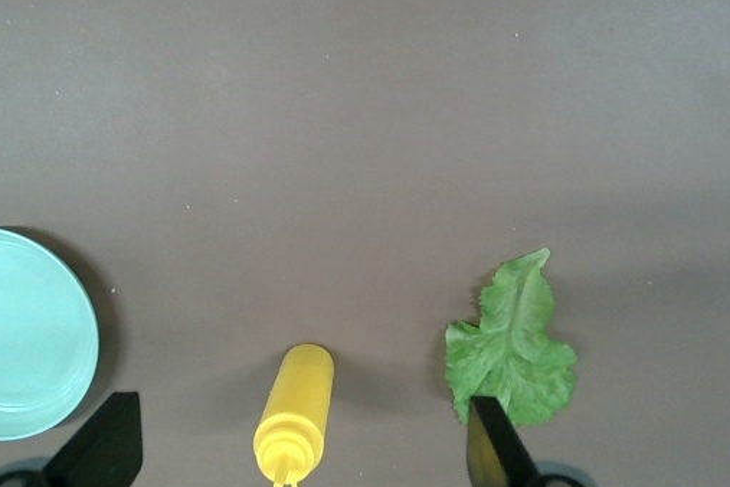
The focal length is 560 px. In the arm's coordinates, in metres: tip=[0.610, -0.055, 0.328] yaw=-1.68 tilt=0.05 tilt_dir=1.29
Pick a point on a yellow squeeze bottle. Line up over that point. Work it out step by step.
Yellow squeeze bottle: pixel (293, 422)
Spot straight below the gripper: (348, 233)
Gap right in the image ≈ -0.033 m
Gap up in the image ≈ -0.107 m
Image right, in the arm's axes = (cos(yaw), sin(yaw)) = (cos(-1.68), sin(-1.68)) = (-0.109, -0.994)
Image up, in the arm's axes = (-sin(yaw), cos(yaw)) = (0.994, -0.109)
Move = gap right × image right + gap up × image up = -0.033 × (-0.109, -0.994) + (-0.107) × (0.994, -0.109) = (-0.103, 0.044) m
Target = tip + move = (0.610, -0.055) + (-0.103, 0.044) = (0.507, -0.011) m
Length of the move = √((-0.103)² + 0.044²) = 0.112 m
Lined up before the move (within 0.02 m)? 0.112 ≥ 0.02, so no
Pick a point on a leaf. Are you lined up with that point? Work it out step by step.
Leaf: pixel (504, 358)
Spot straight below the gripper: (348, 233)
Gap right in the image ≈ 0.137 m
Gap up in the image ≈ -0.110 m
Image right, in the arm's axes = (cos(yaw), sin(yaw)) = (cos(-1.68), sin(-1.68)) = (-0.109, -0.994)
Image up, in the arm's axes = (-sin(yaw), cos(yaw)) = (0.994, -0.109)
Move = gap right × image right + gap up × image up = 0.137 × (-0.109, -0.994) + (-0.110) × (0.994, -0.109) = (-0.124, -0.124) m
Target = tip + move = (0.610, -0.055) + (-0.124, -0.124) = (0.486, -0.179) m
Length of the move = √((-0.124)² + (-0.124)²) = 0.175 m
Lined up (within 0.02 m)? 0.175 ≥ 0.02, so no
